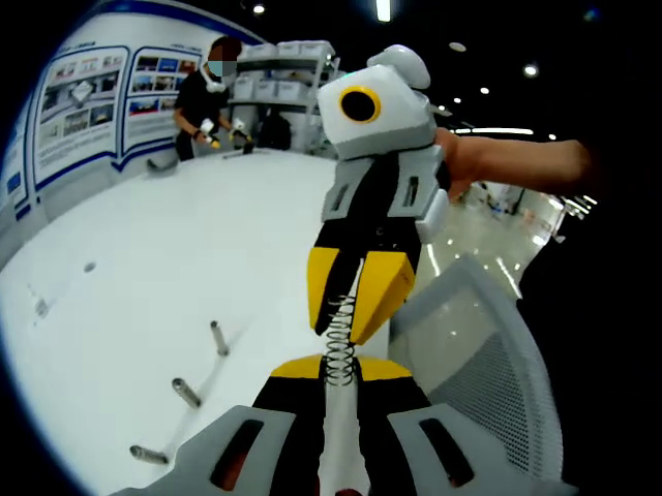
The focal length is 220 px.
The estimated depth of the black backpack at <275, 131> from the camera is 206.9 centimeters.
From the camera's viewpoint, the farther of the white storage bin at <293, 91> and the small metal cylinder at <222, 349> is the white storage bin.
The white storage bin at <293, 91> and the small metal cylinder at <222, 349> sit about 258.8 centimeters from each other.
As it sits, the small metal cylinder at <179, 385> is 5.6 centimeters tall.
